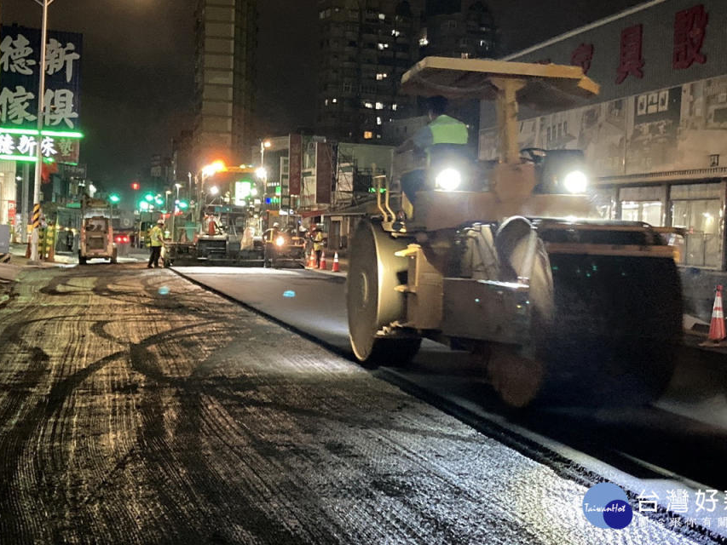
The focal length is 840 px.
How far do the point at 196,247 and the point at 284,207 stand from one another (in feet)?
41.9

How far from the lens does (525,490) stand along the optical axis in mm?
5364

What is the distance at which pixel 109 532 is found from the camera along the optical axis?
454 centimetres

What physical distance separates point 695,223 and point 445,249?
76.6 feet

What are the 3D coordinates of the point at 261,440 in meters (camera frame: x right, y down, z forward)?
(-0.80, 1.31, 6.53)

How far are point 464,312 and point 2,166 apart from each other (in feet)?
155

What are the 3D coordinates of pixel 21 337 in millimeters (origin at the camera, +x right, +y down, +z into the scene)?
(-5033, 960, 12410)

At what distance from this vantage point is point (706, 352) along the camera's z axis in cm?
1170

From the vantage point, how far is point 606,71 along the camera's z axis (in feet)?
105

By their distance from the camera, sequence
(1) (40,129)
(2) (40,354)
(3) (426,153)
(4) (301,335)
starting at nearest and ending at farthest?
(3) (426,153)
(2) (40,354)
(4) (301,335)
(1) (40,129)

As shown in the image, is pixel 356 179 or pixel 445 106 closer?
pixel 445 106

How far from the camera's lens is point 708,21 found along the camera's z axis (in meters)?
26.9

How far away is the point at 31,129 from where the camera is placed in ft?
114

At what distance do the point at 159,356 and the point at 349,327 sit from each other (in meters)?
2.46

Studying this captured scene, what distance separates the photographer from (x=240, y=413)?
24.6 ft

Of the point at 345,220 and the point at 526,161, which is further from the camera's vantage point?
the point at 345,220

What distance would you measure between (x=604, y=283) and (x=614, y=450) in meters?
1.32

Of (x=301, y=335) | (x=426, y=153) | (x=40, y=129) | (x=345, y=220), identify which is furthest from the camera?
(x=345, y=220)

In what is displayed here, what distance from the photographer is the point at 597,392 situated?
7.02 m

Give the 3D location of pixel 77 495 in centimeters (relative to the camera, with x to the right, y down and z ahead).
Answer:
(-175, 136, 515)

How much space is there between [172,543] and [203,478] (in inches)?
45.1

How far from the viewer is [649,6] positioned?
2908 centimetres

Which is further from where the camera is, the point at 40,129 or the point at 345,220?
the point at 345,220
